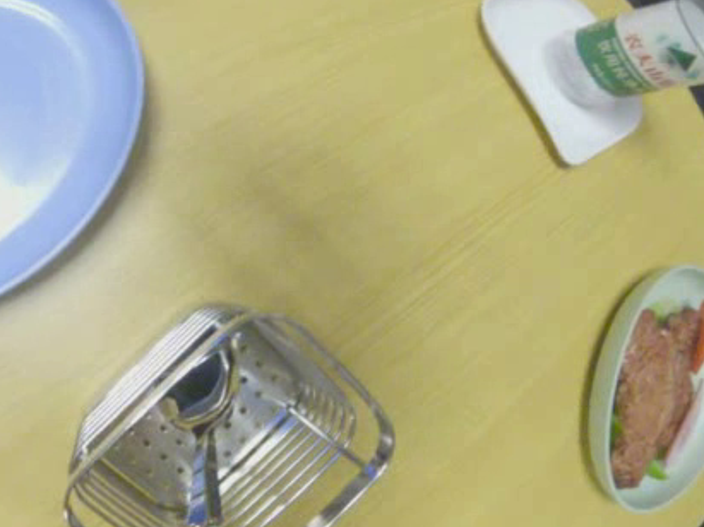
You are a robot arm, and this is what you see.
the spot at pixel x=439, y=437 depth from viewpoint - 32.1 centimetres
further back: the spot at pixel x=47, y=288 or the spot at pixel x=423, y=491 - the spot at pixel x=423, y=491
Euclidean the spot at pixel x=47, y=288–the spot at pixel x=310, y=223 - 13.9 centimetres
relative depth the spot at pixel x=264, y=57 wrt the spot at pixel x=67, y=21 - 5.5 centimetres
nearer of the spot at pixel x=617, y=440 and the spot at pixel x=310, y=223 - the spot at pixel x=310, y=223
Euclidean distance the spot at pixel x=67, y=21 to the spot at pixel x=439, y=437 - 33.7 centimetres
